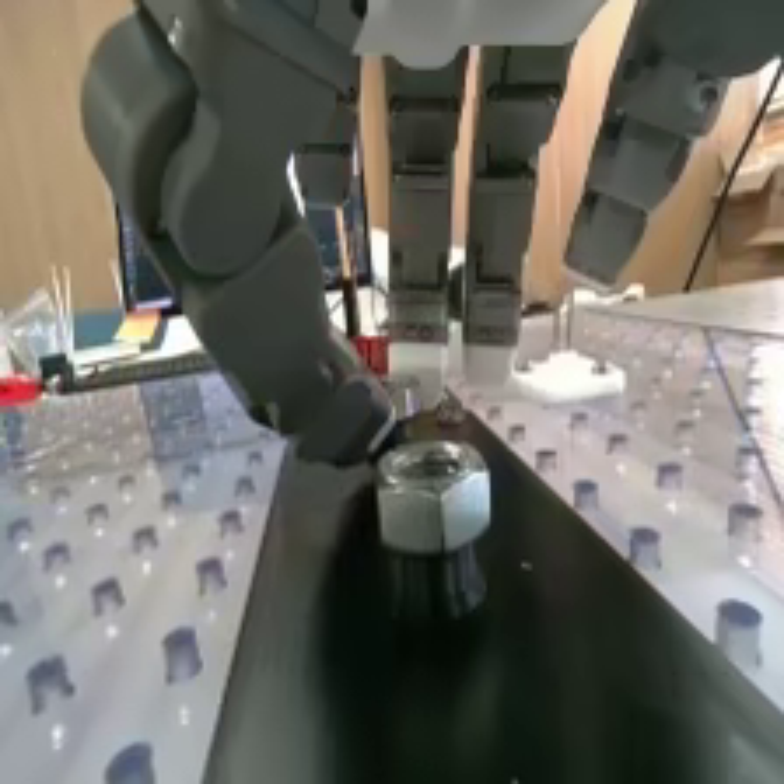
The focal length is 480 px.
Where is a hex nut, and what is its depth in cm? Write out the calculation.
Position in the image: (435, 495)
Opposite edges: (434, 442), (434, 554)
Size in the image = 554 − 442 = 112 px
Actual size ≈ 1.8 cm
Distance from the camera = focal length × actual size ÷ size in the image = 480 × 1.8 ÷ 112 = 7.7 cm
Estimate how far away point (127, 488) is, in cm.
17.6
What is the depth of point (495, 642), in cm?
7.2
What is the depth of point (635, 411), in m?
0.176
